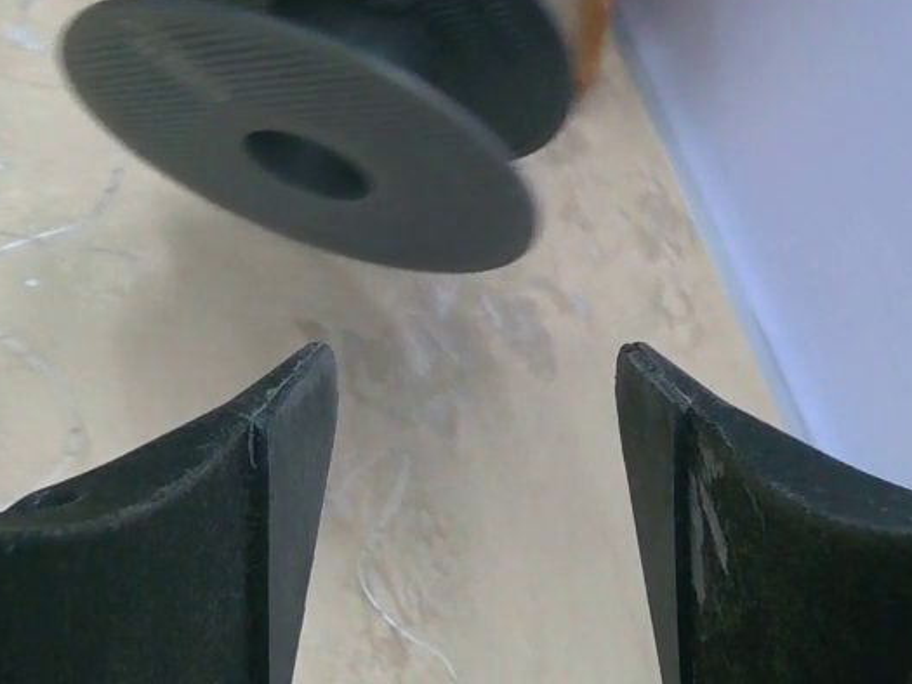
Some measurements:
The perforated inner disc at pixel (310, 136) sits 157 millimeters from the gripper's fingertips.
